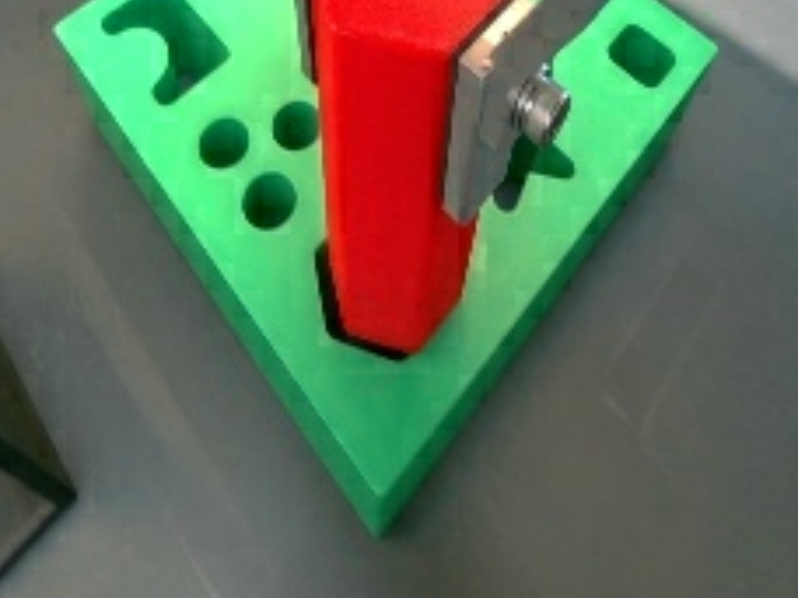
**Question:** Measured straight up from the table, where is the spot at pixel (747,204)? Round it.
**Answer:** Around 0 centimeters

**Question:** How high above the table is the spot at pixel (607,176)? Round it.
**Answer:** Around 5 centimeters

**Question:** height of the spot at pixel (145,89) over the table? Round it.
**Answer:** Around 5 centimeters

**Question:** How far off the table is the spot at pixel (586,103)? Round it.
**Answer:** Around 5 centimeters

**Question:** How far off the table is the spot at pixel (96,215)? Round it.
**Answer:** Around 0 centimeters

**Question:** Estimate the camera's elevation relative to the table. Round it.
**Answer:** Around 23 centimeters

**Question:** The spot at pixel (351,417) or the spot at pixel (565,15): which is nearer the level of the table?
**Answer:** The spot at pixel (351,417)

